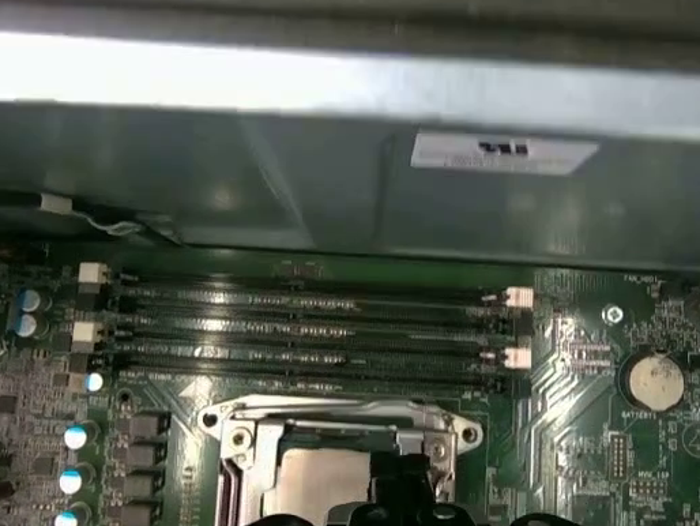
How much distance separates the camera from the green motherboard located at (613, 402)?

Around 0.194 m.

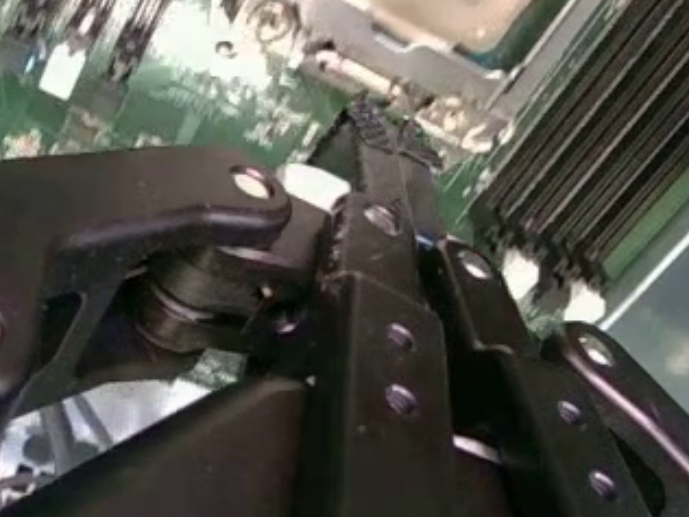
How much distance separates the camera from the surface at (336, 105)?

Around 0.199 m.

